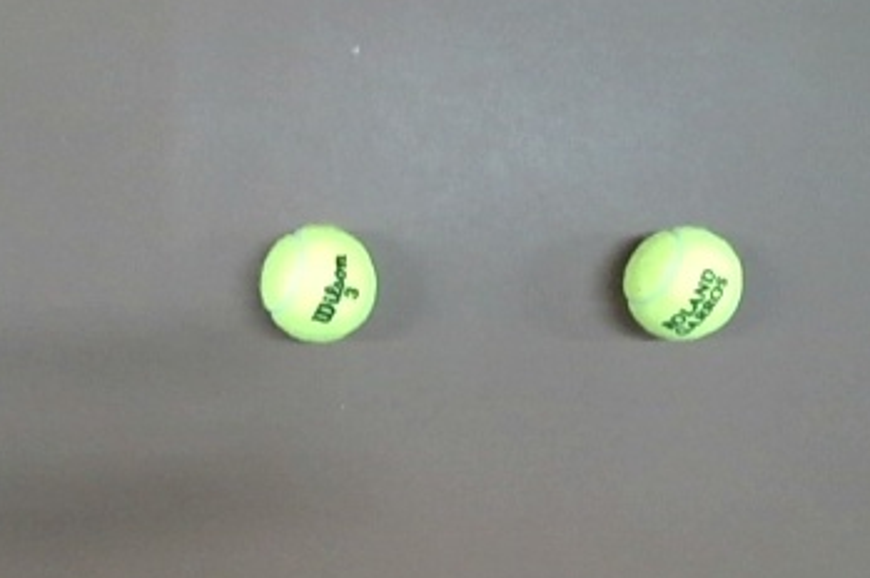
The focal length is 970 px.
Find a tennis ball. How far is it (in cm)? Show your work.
Location: (317, 282)
Endpoints: (317, 225), (317, 342)
Span in pixels = 342 - 225 = 117 px
True span: about 6.6 cm
Distance = focal length * true span / span in pixels = 970 * 6.6 / 117 = 54.7 cm
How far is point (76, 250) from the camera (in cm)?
59.0
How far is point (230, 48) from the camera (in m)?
0.575
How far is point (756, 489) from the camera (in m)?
0.638
